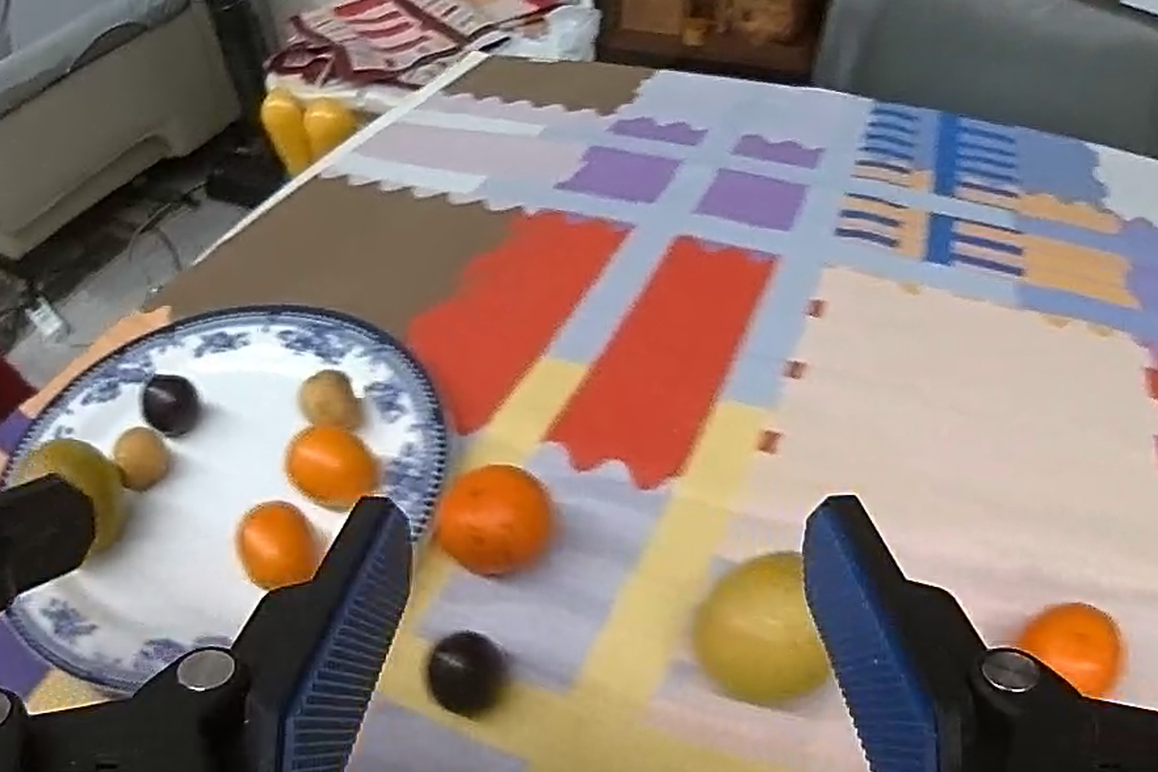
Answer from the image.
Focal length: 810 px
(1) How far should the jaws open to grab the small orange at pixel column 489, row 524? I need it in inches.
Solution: 1.6 inches wide.
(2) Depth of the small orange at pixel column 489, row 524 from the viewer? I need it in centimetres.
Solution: The camera is 26.4 centimetres from the small orange at pixel column 489, row 524.
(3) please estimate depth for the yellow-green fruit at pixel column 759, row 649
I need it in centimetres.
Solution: Its depth is about 21.6 centimetres.
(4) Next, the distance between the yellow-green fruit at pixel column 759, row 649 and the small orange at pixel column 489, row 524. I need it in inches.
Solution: Around 3.9 inches.
